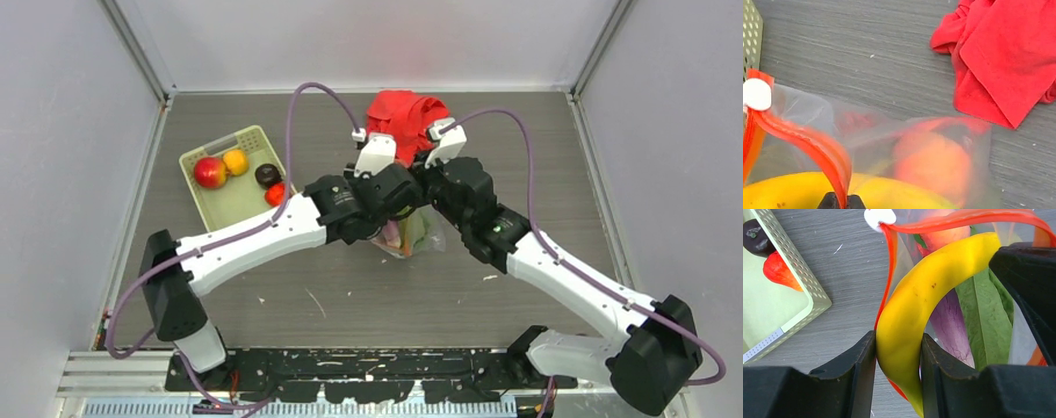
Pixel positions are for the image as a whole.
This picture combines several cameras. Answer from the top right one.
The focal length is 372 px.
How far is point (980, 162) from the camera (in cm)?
36.9
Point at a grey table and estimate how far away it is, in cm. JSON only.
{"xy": [862, 2], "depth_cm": 50.8}
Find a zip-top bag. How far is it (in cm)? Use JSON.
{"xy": [980, 177], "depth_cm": 36.3}
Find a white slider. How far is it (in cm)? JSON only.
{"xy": [752, 95], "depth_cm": 17.2}
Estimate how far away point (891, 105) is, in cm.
42.9
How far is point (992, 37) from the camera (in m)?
0.345
